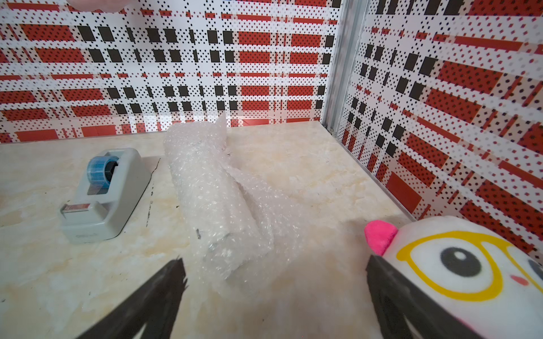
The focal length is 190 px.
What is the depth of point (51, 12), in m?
0.325
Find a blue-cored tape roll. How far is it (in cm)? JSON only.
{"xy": [100, 166], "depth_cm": 23.7}
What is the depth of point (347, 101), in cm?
46.6
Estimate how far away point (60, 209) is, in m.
0.200
